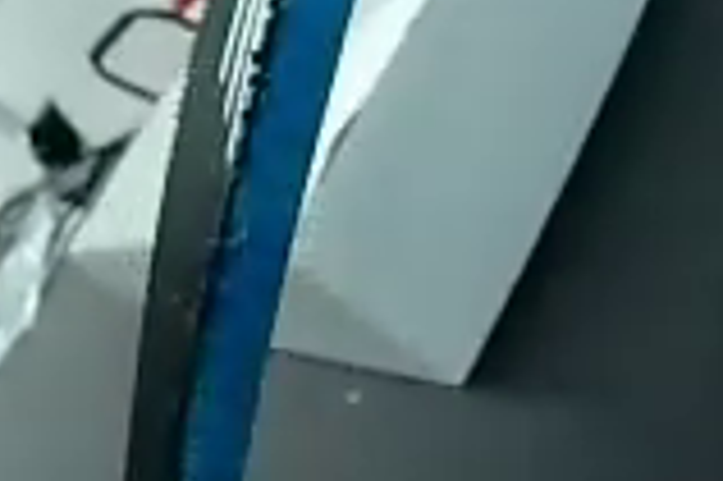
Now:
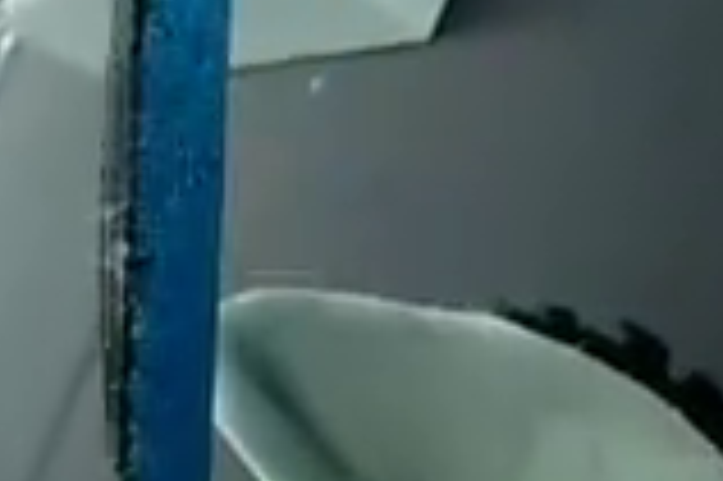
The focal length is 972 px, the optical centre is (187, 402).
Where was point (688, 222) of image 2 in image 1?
out of view
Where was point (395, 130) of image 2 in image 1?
[419, 471]
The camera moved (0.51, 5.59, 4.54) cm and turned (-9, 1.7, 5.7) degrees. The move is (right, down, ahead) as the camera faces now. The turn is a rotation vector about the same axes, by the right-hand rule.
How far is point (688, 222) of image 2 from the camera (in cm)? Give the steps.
Same point in image 1: out of view, so can't triangulate
Depth ≈ 20.2 cm
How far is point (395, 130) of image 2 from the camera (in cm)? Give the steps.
Same point in image 1: (419, 471)
Lens distortion: too large to triangulate
Depth ≈ 33.0 cm
